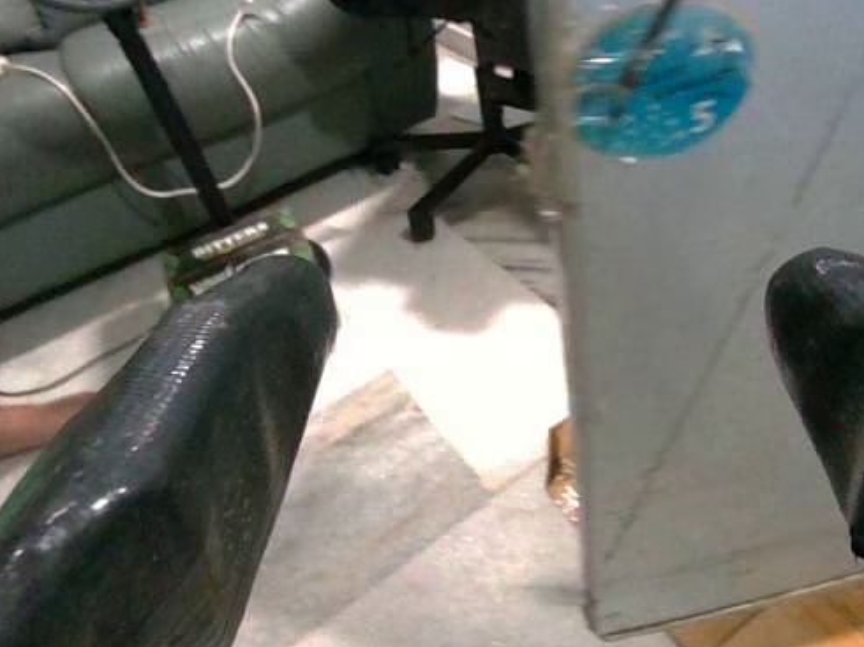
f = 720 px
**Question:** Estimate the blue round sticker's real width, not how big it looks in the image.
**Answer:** 7.5 centimeters

